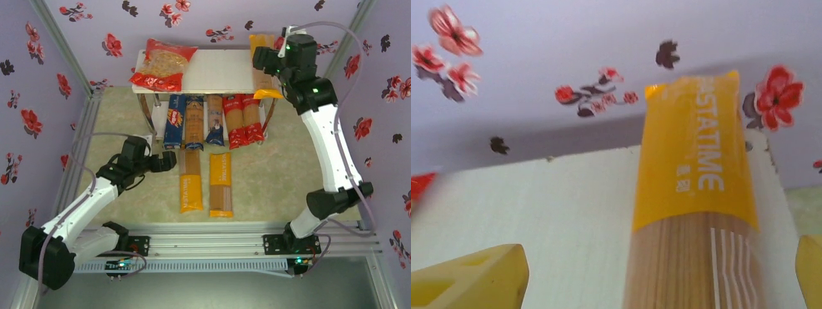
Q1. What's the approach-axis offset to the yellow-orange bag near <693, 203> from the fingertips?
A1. 8.7 cm

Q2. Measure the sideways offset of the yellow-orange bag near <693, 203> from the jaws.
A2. 2.1 cm right

